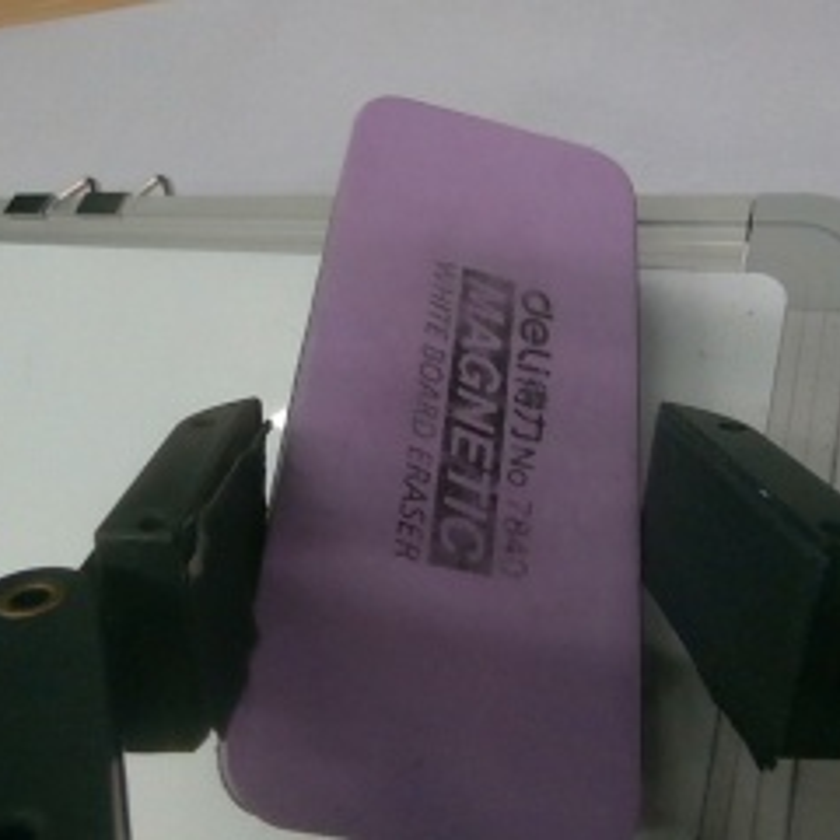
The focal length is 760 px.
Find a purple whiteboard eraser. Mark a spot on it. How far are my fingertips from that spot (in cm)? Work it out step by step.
Where the fingertips would meet: at (439, 478), depth ≈ 11.2 cm
Purple whiteboard eraser: at (435, 722), depth ≈ 8.3 cm
Ahead = object depth - fingertip depth = 8.3 - 11.2 = -2.9 cm
Right of the fingertips ≈ -0.3 cm
Down from the fingertips ≈ 2.5 cm
Distance = sqrt(ahead^2 + right^2 + down^2) = sqrt((-2.9)^2 + (-0.3)^2 + 2.5^2) = 3.8 cm
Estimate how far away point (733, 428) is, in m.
0.09
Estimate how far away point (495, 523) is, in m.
0.09
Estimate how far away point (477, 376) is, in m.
0.10
